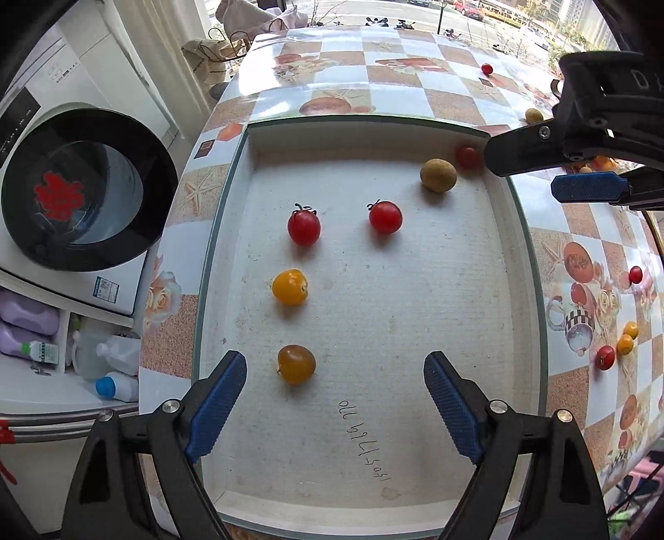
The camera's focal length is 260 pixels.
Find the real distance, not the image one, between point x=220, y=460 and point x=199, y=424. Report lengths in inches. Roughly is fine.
The vector from point x=220, y=460 to point x=199, y=424 has a length of 4 inches.
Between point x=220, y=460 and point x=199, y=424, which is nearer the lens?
Checking point x=199, y=424 against point x=220, y=460, the one with less depth is point x=199, y=424.
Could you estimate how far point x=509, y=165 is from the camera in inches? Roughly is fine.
From the lens, point x=509, y=165 is about 3 inches away.
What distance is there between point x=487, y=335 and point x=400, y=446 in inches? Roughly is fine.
Measured in 3D, the distance from point x=487, y=335 to point x=400, y=446 is 4 inches.
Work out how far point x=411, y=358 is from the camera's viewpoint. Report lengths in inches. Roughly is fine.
Seen from the camera, point x=411, y=358 lies at a depth of 6 inches.
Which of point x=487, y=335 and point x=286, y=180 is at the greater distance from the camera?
Of the two, point x=487, y=335 and point x=286, y=180, the farther is point x=286, y=180.
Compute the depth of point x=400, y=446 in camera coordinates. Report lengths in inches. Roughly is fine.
Point x=400, y=446 is at a depth of 5 inches.
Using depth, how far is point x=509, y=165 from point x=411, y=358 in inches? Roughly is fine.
The distance from point x=509, y=165 to point x=411, y=358 is 5 inches.
